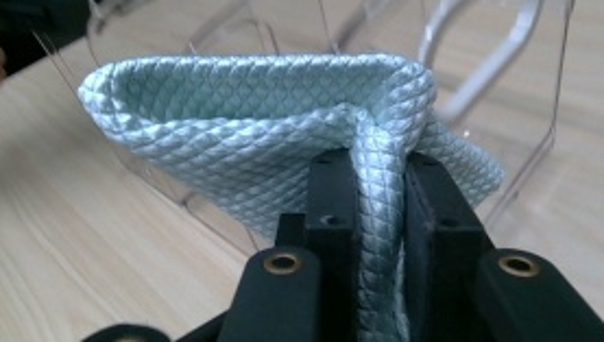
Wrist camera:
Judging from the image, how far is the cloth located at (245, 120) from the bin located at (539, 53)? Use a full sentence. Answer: distance from the cloth located at (245, 120) to the bin located at (539, 53) is roughly 28.5 centimeters
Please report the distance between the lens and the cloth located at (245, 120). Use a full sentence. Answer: The cloth located at (245, 120) sits 10.2 centimeters from the camera.
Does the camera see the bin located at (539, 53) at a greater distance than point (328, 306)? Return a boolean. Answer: true
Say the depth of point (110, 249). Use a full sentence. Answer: The camera is separated from point (110, 249) by 28.5 centimeters.
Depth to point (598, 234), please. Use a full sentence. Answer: From the lens, point (598, 234) is about 21.0 centimeters away.
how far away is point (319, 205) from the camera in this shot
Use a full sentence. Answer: The z-distance from the camera to point (319, 205) is 7.9 centimeters.
